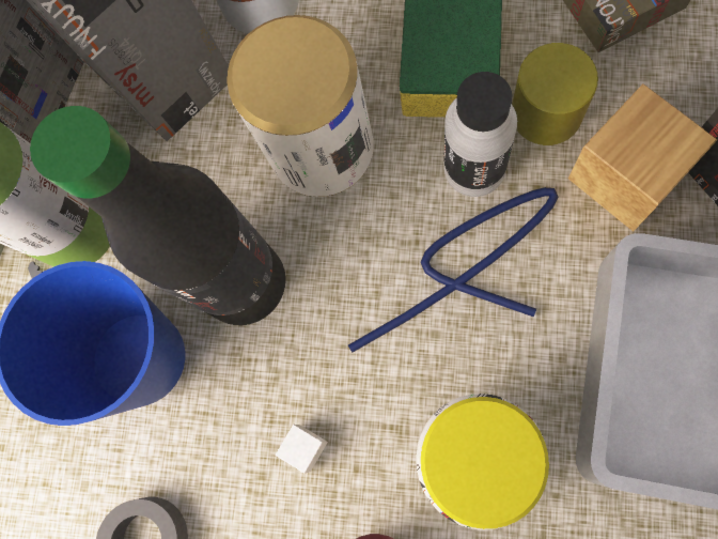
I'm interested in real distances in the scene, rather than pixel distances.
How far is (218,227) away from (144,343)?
17.0 cm

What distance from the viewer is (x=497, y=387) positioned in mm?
447

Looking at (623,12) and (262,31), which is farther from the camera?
(623,12)

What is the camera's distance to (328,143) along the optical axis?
1.345 feet

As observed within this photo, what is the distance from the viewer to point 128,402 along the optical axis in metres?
0.395

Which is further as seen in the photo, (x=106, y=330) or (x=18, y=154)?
(x=106, y=330)

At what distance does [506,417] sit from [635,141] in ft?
0.656

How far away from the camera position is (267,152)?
43.1 centimetres

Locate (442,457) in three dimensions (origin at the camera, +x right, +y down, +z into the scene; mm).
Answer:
(38, 86, 320)

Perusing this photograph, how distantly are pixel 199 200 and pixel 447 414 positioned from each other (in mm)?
151

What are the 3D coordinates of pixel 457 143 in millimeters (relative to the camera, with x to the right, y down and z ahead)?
(58, -73, 409)

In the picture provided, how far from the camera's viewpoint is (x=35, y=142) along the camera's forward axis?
0.261m

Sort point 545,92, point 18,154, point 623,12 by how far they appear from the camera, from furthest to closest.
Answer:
point 623,12, point 545,92, point 18,154

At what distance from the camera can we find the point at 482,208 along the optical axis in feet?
1.562

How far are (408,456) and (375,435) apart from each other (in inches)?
0.96

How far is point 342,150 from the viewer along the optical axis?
0.428m

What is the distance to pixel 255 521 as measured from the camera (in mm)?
444
